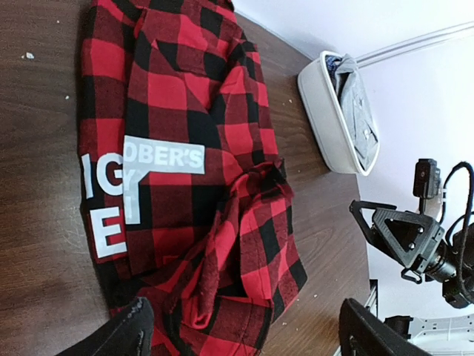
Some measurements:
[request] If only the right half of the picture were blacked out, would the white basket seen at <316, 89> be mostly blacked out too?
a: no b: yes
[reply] b: yes
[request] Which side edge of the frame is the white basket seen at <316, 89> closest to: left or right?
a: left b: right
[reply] b: right
